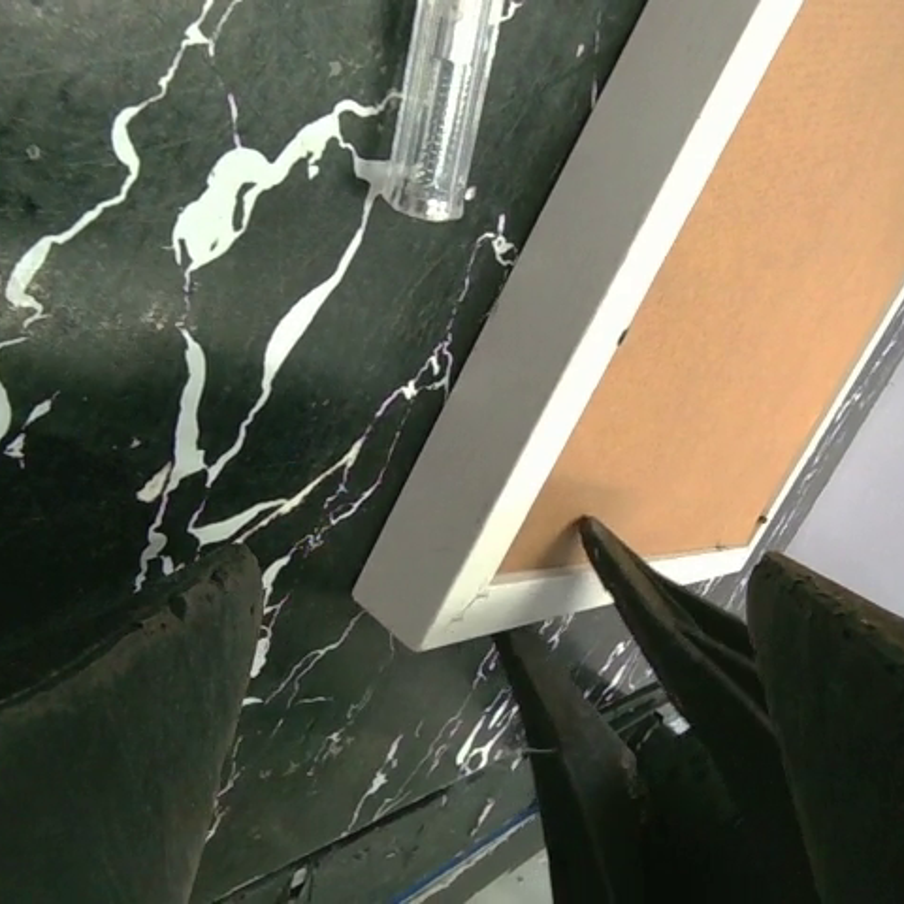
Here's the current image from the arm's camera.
> Would the gripper still be short of the brown fibreboard backing after advancing 14 inches in the direction it points? True or false?
False
> Is the tool tip left of the brown fibreboard backing? True or false?
True
